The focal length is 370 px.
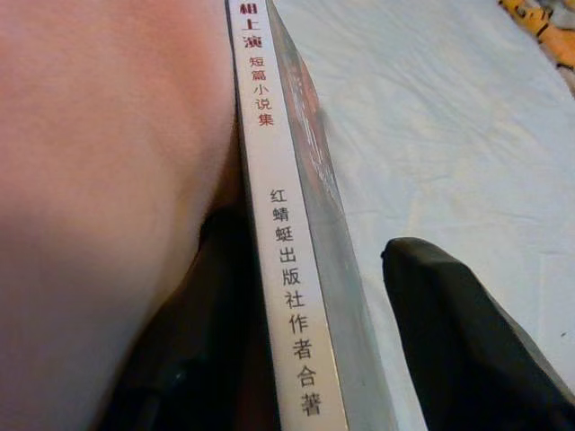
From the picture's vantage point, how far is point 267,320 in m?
0.064

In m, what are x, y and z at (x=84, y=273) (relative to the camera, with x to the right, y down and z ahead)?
(-0.032, 0.009, 0.056)

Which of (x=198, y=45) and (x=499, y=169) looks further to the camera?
(x=499, y=169)

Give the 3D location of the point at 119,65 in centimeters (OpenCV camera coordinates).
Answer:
(-3.0, -2.7, 6.5)

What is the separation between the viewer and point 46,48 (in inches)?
2.23

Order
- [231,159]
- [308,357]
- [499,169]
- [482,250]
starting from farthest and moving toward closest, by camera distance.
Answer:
1. [499,169]
2. [482,250]
3. [231,159]
4. [308,357]

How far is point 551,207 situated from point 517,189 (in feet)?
0.140

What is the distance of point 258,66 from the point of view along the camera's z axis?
90 mm

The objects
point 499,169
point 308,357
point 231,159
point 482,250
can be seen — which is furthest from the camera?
point 499,169

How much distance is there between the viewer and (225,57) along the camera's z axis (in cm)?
8.6

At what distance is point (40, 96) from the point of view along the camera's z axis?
0.181 ft

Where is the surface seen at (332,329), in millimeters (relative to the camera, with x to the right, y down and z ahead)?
(8, 20, 65)

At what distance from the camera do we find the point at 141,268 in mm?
62

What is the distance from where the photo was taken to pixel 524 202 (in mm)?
322

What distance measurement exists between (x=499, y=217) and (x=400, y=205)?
104 millimetres

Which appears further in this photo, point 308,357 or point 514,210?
point 514,210

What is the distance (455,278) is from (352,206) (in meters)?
0.159

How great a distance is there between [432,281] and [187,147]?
0.056m

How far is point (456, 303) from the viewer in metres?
0.065

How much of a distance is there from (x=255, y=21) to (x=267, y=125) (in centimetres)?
3.5

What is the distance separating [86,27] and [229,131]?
0.032 m

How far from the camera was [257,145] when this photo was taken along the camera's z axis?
0.079 meters

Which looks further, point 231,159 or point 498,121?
point 498,121
